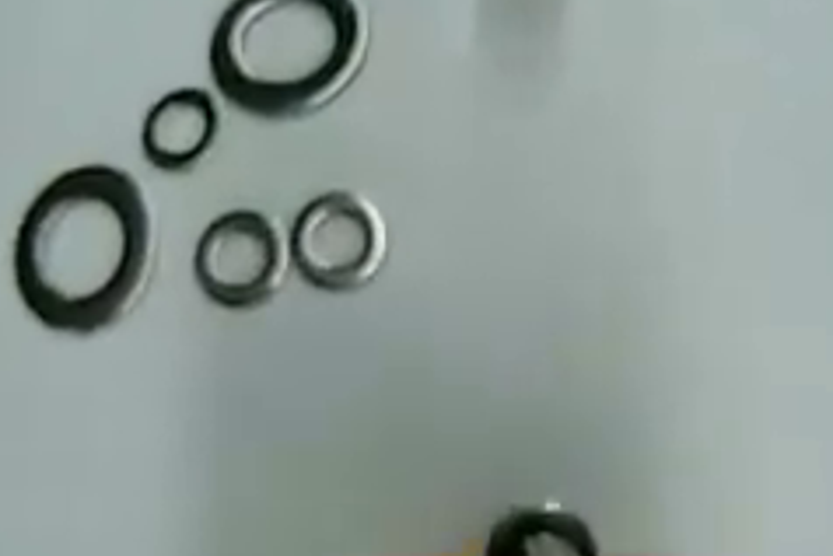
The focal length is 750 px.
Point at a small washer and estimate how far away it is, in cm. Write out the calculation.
Position in the image: (330, 274)
Opposite edges: (339, 194), (339, 288)
Size in pixels = 288 - 194 = 94 px
True size ~ 1.8 cm
Distance = focal length * true size / size in pixels = 750 * 1.8 / 94 = 14.4 cm
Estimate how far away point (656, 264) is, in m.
0.142
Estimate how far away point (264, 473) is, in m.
0.128
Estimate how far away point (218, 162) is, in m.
0.143
